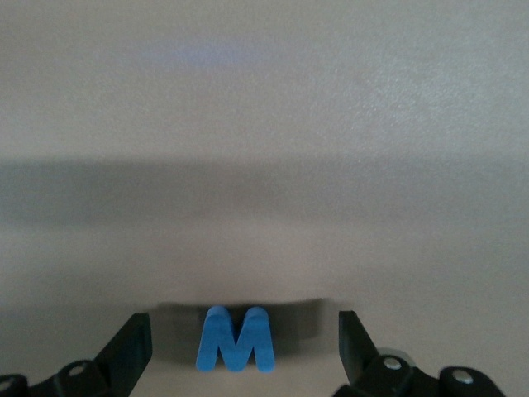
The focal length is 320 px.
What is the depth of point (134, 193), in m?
0.15
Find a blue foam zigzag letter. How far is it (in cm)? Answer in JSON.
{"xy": [219, 335], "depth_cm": 15.2}
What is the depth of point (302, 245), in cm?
15.5
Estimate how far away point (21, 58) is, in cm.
13.7
